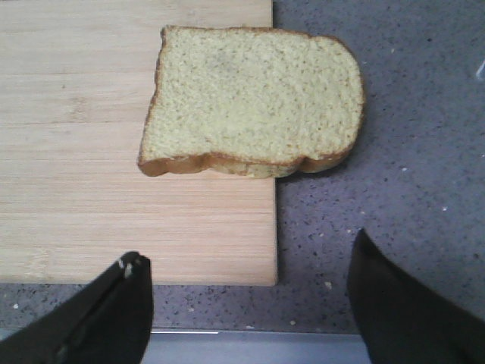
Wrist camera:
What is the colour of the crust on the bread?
The crust of the bread is brown.
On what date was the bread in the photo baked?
Cannot be determined from the photo.
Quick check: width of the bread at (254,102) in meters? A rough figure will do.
Approx. 0.14 meters
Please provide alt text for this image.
Sliced bread rests partly on a wooden board and extends over a dark speckled countertop, with dark gripper fingers at the lower edge.
